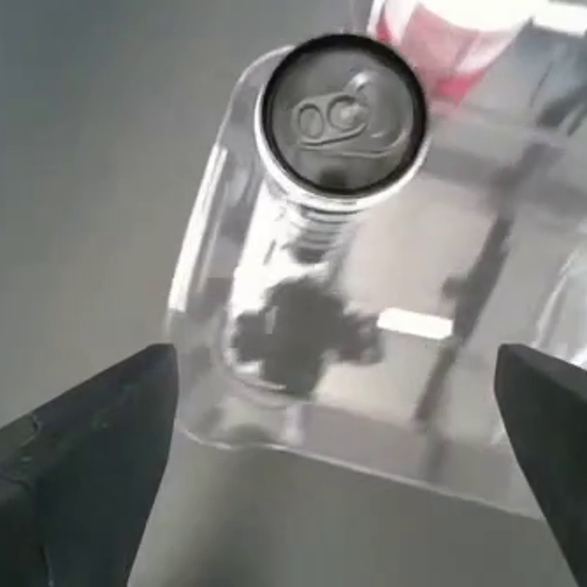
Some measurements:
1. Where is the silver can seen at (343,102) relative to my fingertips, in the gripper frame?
Right by 0.6 centimetres, up by 4.5 centimetres, forward by 9.2 centimetres
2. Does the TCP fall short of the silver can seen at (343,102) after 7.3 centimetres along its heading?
Yes
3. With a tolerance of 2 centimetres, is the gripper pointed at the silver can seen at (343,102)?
No
